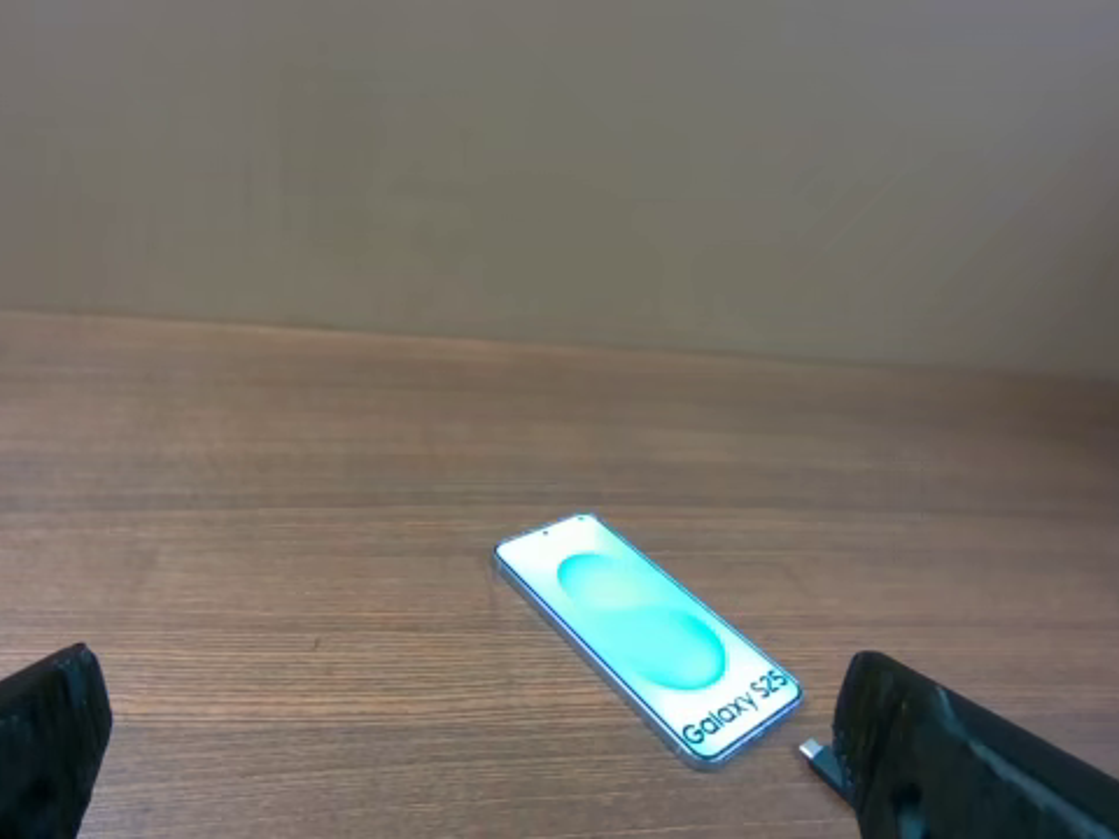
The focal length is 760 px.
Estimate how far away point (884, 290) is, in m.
0.66
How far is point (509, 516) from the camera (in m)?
0.42
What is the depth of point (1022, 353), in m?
0.72
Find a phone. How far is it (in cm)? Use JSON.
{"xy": [698, 679], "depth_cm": 32.7}
